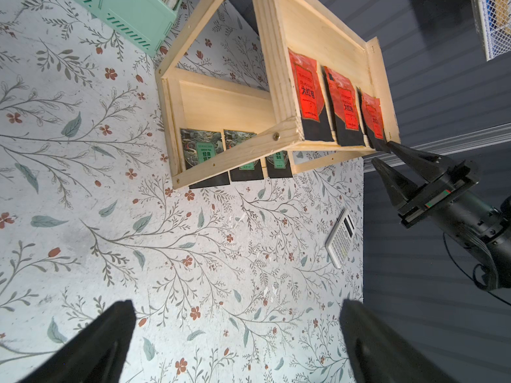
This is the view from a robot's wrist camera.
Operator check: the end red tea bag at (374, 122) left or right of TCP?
right
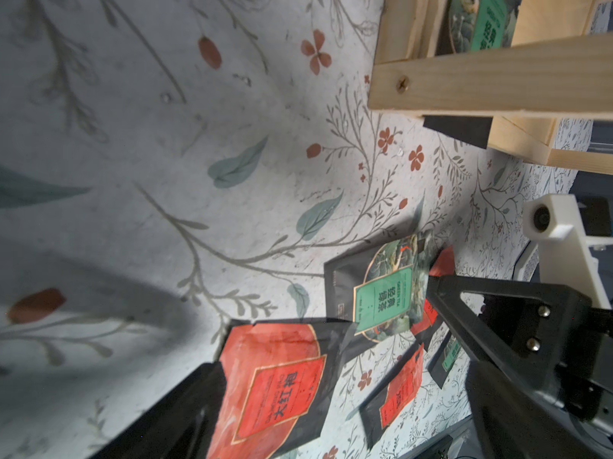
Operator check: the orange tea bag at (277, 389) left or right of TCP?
left
